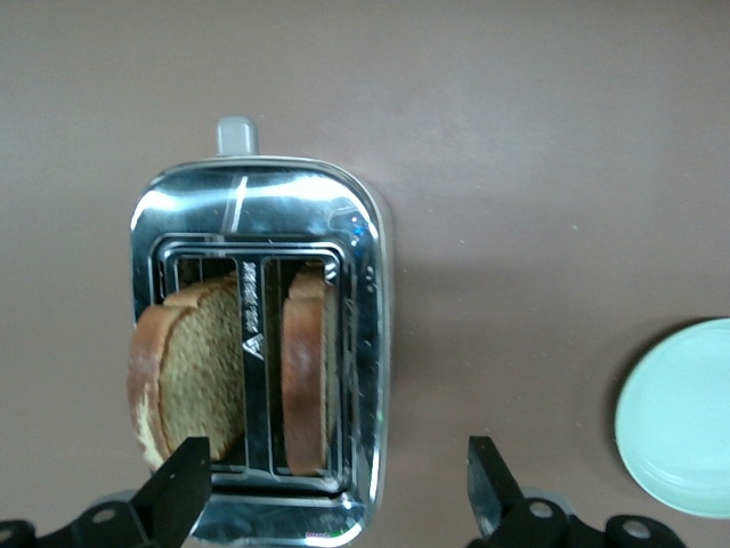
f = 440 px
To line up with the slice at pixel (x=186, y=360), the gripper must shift left.
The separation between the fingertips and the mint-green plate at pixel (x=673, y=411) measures 0.414 meters.
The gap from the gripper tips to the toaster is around 0.142 meters.
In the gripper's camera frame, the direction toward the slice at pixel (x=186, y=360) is up.
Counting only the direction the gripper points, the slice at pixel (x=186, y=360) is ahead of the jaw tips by 0.076 meters.
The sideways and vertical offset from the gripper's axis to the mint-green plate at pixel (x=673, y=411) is 0.309 meters to the right and 0.091 meters down.
